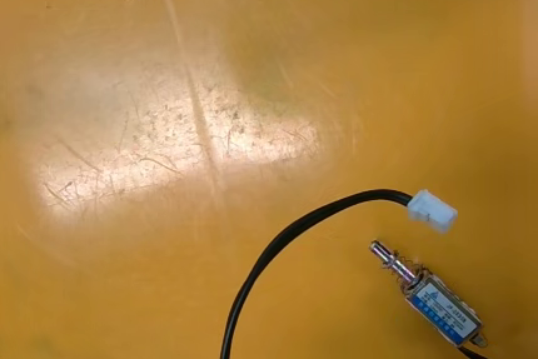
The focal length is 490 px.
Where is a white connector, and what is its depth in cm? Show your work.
Location: (424, 207)
Edge pixels: (425, 221), (440, 199)
Apparent size = sqrt((440 - 425)^2 + (221 - 199)^2) = 27 px
Actual size ≈ 1.0 cm
Depth = focal length * actual size / apparent size = 490 * 1.0 / 27 = 18.1 cm
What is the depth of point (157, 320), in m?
0.217
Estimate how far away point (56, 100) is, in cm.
20.5
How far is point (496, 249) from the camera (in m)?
0.196
